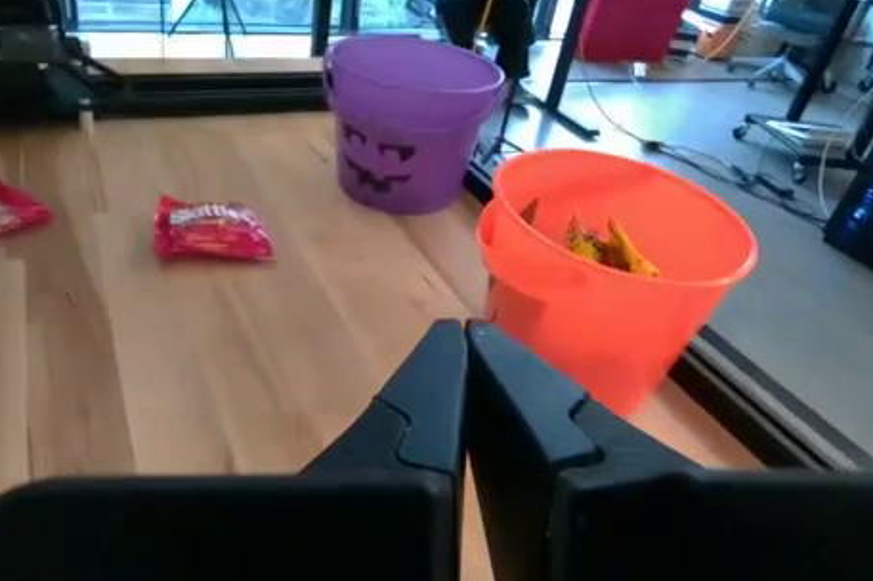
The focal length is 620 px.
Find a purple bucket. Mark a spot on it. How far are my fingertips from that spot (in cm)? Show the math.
Where the fingertips would meet: pixel (472, 344), depth: about 10.9 cm
Purple bucket: pixel (413, 69), depth: about 56.9 cm
Ahead = object depth - fingertip depth = 56.9 - 10.9 = 46.0 cm
Right of the fingertips: about -1.0 cm
Down from the fingertips: about -17.3 cm
Straight-line distance = sqrt(ahead^2 + right^2 + down^2) = sqrt(46.0^2 + (-1.0)^2 + (-17.3)^2) = 49.2 cm
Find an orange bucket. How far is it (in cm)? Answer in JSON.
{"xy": [610, 322], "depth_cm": 30.6}
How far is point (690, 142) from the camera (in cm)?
331.9
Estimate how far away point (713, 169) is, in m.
3.066
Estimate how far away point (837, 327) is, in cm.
207.5
